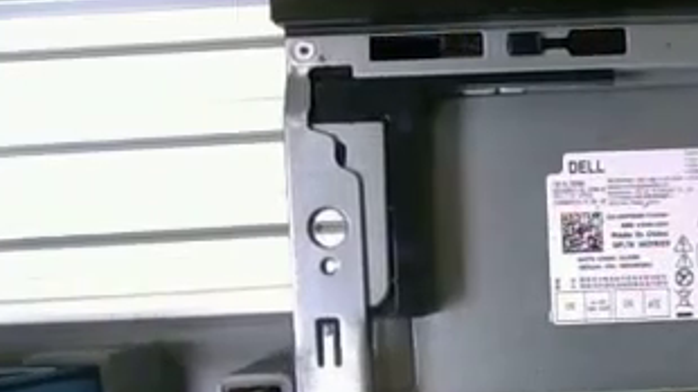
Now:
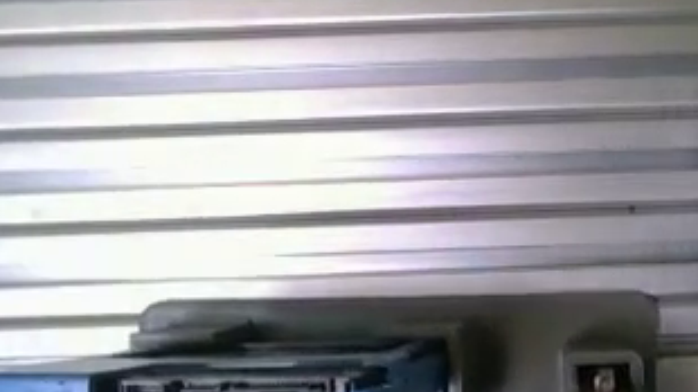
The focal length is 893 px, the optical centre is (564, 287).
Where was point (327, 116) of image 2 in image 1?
[8, 143]
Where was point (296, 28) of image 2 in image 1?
out of view
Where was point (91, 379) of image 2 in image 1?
out of view
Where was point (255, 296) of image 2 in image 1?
out of view
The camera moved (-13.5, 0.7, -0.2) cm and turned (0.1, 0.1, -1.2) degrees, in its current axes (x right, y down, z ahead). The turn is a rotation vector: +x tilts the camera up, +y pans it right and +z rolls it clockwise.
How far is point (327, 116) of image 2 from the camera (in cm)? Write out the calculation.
Match in image 1: (8, 143)
Lens distortion: too large to triangulate
Depth by eye ≈ 37.5 cm
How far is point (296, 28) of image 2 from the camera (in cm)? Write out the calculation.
Match in image 1: out of view, so can't triangulate
Depth by eye ≈ 37.3 cm
